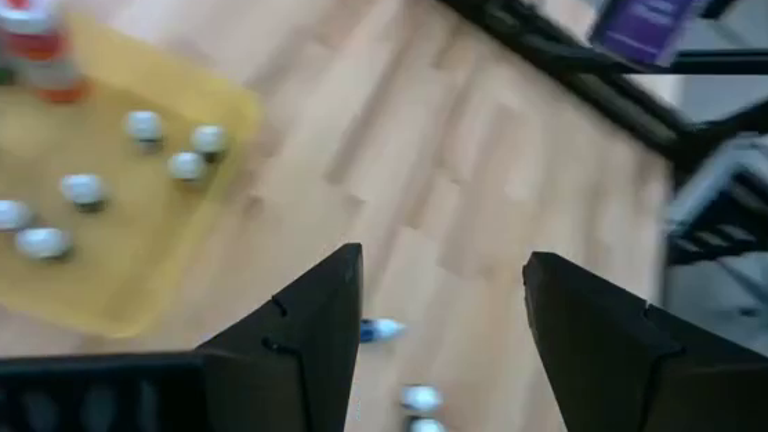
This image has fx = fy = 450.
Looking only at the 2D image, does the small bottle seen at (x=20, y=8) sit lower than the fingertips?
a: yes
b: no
b
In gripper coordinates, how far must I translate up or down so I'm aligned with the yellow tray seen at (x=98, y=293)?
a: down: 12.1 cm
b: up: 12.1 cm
a
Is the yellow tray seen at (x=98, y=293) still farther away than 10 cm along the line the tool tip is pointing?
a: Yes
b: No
a
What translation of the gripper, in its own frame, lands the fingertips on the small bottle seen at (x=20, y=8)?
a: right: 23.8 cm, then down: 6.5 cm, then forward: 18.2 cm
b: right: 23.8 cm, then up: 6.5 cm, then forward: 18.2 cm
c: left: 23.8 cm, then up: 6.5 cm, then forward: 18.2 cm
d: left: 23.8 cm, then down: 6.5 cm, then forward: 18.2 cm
c
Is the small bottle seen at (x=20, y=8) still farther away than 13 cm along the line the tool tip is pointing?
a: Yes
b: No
a
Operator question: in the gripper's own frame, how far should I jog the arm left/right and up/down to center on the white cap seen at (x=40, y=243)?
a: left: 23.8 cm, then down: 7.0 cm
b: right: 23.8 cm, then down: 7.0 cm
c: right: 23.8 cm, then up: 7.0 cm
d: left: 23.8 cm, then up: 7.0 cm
a
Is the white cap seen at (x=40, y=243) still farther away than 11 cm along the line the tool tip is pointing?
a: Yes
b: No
a
